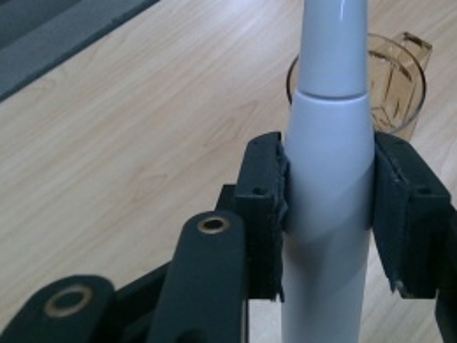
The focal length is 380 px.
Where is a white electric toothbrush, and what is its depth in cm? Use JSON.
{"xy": [329, 146], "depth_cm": 8.5}
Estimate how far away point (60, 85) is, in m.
0.371
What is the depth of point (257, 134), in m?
0.320
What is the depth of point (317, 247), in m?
0.093
